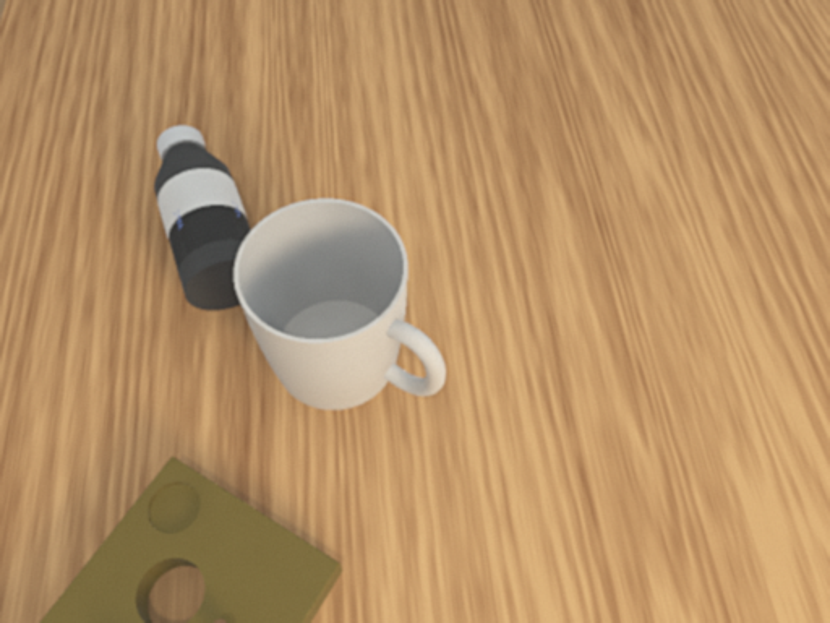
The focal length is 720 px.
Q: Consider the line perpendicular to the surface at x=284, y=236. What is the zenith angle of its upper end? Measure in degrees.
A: 89
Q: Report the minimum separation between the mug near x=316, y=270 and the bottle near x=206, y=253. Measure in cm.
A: 1.9
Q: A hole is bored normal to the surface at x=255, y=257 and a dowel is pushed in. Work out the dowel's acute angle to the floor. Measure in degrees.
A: 1
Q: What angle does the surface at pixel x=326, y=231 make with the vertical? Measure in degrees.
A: 2
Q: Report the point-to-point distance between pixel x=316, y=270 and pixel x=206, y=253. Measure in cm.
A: 6.3
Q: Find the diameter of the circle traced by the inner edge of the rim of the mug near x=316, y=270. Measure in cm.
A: 8.1
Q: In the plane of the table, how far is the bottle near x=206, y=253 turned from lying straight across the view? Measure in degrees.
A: 68
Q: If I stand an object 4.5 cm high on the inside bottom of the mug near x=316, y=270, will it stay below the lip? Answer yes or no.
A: Yes
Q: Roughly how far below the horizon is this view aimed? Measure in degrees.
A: 60
